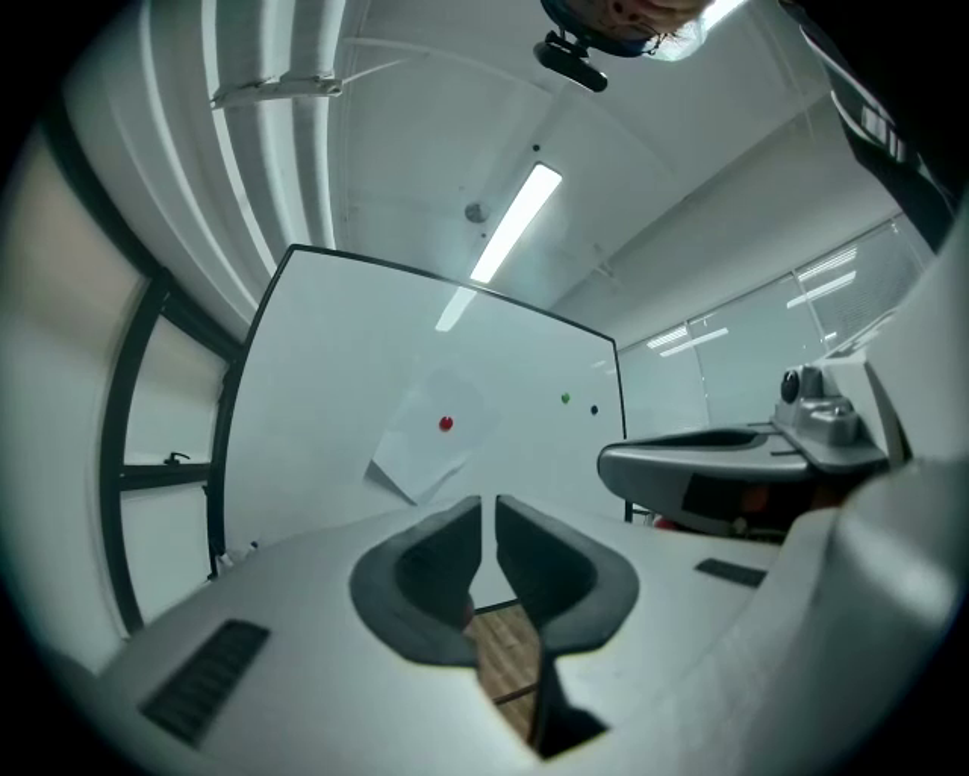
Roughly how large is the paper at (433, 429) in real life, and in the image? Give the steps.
Real size ≈ 28.8 cm
Edge pixels: (387, 478), (474, 387)
Apparent size = √((474 - 387)² + (478 - 387)²) = 126 px
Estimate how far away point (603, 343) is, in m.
0.85
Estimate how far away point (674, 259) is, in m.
1.67
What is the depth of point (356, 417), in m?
0.44
